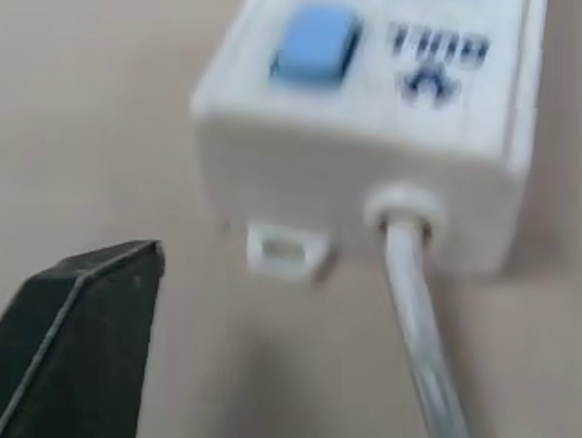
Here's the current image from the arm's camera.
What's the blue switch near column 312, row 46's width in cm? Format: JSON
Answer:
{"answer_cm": 1.2}
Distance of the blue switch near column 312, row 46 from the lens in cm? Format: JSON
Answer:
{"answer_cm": 12.4}
